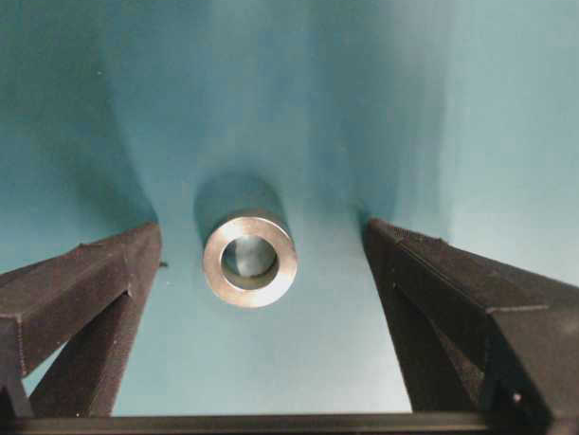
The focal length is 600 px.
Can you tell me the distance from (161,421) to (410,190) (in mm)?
109

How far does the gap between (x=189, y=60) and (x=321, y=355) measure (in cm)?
9.0

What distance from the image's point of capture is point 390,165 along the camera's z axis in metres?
0.163

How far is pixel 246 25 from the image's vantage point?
0.502 ft

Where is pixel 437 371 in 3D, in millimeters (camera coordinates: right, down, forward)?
(31, 32, 127)

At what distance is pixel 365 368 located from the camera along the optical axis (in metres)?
0.177

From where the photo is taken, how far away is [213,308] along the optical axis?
0.170m

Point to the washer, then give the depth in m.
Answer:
(251, 295), 0.158 m

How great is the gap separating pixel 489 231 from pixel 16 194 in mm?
129

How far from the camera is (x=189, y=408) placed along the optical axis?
17.7 cm

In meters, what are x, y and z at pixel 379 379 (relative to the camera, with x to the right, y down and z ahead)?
(0.026, 0.047, 0.178)

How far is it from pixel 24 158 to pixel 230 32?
64 millimetres

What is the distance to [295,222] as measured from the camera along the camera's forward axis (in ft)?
0.542

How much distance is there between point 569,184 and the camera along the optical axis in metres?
0.167

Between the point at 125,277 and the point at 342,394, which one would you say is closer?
the point at 125,277

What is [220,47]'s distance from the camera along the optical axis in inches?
6.05

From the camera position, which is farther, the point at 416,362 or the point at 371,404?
the point at 371,404
